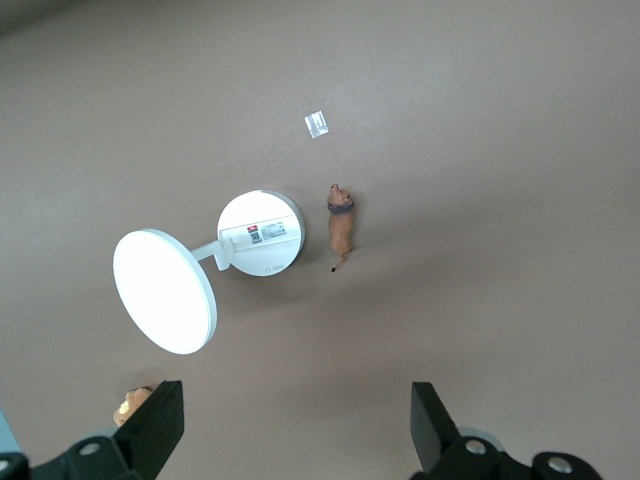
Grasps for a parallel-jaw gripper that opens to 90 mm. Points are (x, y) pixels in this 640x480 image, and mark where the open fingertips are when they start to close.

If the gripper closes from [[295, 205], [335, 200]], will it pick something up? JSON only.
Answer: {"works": false, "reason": "finger_hits_object"}

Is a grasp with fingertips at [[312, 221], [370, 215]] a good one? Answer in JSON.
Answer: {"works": true}

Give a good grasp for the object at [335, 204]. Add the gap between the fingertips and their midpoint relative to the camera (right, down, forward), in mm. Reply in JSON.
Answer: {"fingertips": [[321, 218], [361, 218]], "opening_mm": 51, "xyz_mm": [23, -33, 500]}

